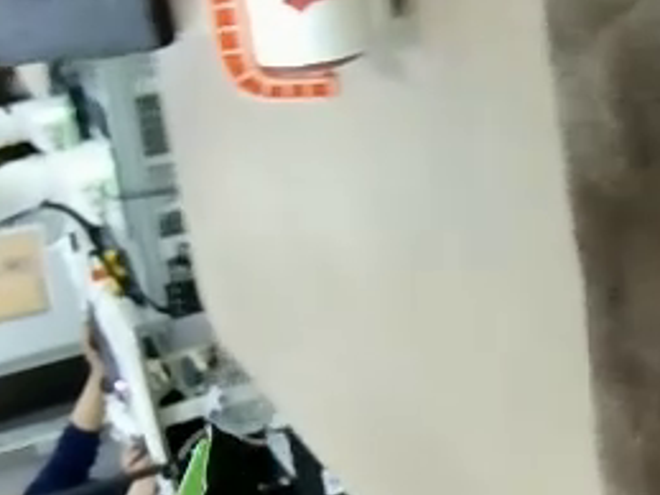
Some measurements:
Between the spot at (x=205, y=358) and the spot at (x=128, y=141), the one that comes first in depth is the spot at (x=128, y=141).
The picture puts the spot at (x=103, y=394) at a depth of 9 feet.
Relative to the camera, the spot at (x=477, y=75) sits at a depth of 1 foot.
